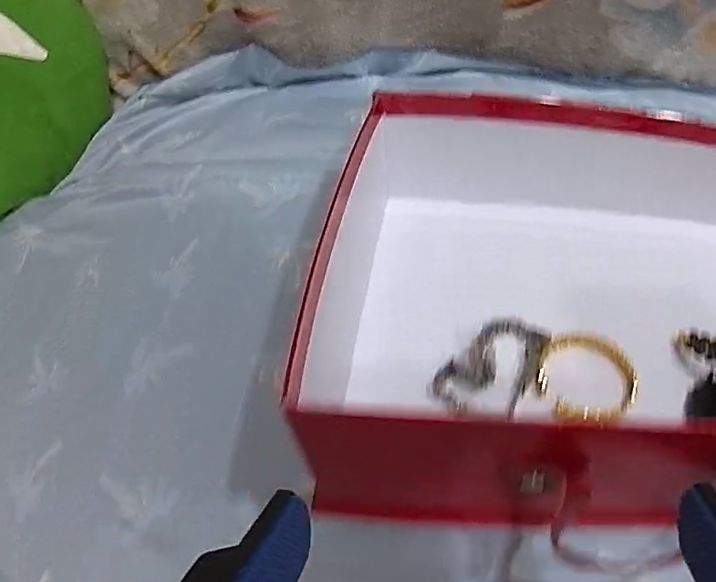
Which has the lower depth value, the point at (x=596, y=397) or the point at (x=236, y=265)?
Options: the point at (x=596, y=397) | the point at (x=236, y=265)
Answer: the point at (x=596, y=397)
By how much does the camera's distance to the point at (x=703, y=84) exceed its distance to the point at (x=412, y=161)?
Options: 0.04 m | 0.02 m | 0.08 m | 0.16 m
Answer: 0.08 m
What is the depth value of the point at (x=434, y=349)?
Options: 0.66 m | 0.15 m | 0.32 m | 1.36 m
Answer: 0.32 m
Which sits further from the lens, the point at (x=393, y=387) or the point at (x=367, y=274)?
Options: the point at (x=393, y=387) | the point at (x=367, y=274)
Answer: the point at (x=367, y=274)
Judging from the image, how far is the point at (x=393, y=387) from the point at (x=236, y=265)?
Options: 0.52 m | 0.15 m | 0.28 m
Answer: 0.15 m
